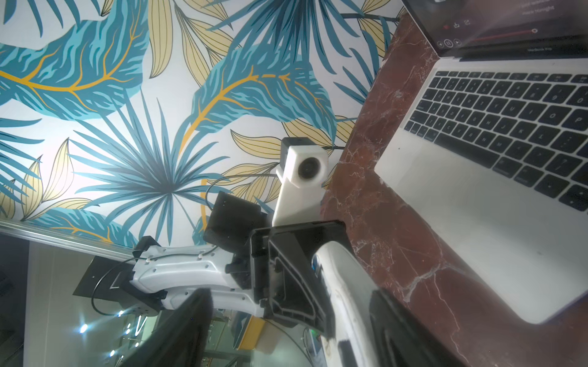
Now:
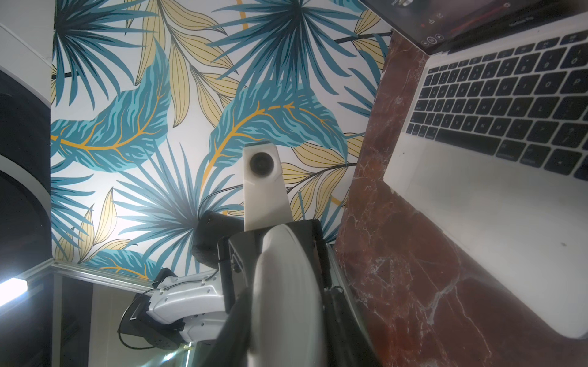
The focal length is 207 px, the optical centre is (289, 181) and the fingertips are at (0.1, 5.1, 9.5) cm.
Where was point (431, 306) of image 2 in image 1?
[409, 287]
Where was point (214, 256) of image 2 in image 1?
[230, 240]
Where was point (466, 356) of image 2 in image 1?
[437, 329]
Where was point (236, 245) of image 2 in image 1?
[280, 247]
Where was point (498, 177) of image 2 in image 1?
[491, 188]
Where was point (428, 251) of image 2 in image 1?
[412, 241]
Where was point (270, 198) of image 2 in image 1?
[306, 199]
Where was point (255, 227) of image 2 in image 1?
[284, 223]
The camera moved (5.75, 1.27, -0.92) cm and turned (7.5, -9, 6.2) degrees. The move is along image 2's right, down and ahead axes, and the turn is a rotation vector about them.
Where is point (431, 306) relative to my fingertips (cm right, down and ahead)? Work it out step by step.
Same point in image 1: (409, 287)
Lens distortion: small
Without the rotation = (409, 287) rotated by (-7.5, 9, -6.2) degrees = (486, 321)
Parallax in x = 486 - 431 = 55 px
Pixels from centre = 486 - 289 = 197 px
Depth = (focal length * move right - pixels from centre * move ahead) / parallax = (207 * 5.75 - 197 * (-0.92)) / 55 = (1190.25 - (-181.24)) / 55 = 1371.49 / 55 = 24.9 cm
Right of the camera: about 17.3 cm
Down from the camera: about 14.1 cm
Offset = (right, down, depth) - fingertips = (17.3, 14.1, 24.9) - (0.1, 5.1, 9.5) = (17.2, 9.0, 15.4) cm
Would the fingertips close on that exact spot? no
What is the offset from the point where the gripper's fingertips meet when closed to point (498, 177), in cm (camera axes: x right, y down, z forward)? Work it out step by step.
Same point in image 1: (491, 188)
Lens distortion: small
Without the rotation = (491, 188) rotated by (-7.5, 9, -6.2) degrees = (570, 191)
Parallax in x = 570 - 498 = 72 px
Pixels from centre = 570 - 289 = 281 px
Depth = (focal length * move right - pixels from centre * move ahead) / parallax = (207 * 5.75 - 281 * (-0.92)) / 72 = (1190.25 - (-258.52)) / 72 = 1448.77 / 72 = 20.1 cm
Right of the camera: about 20.5 cm
Down from the camera: about -0.3 cm
Offset = (right, down, depth) - fingertips = (20.5, -0.3, 20.1) - (0.1, 5.1, 9.5) = (20.4, -5.4, 10.6) cm
Would the fingertips close on that exact spot? no
